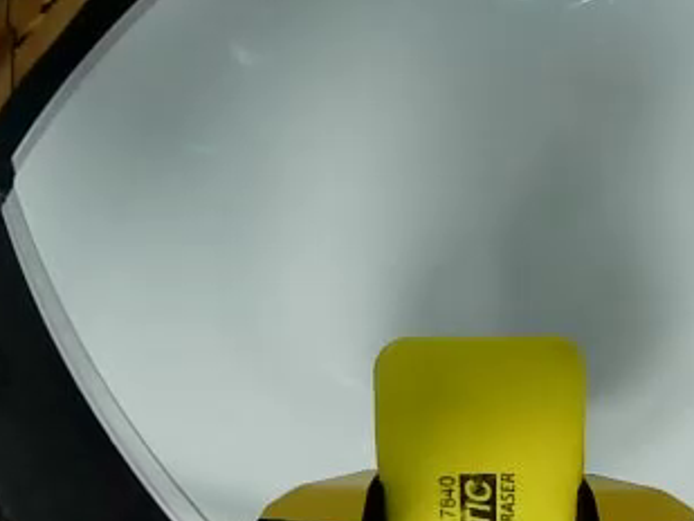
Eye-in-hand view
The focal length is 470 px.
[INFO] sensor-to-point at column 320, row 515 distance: 8.0 cm
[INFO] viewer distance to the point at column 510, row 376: 9.4 cm
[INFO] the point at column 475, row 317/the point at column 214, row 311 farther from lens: the point at column 214, row 311
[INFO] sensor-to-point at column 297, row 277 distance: 18.2 cm
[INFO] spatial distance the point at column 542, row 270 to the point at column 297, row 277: 9.1 cm
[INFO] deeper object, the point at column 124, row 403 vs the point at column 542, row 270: the point at column 124, row 403
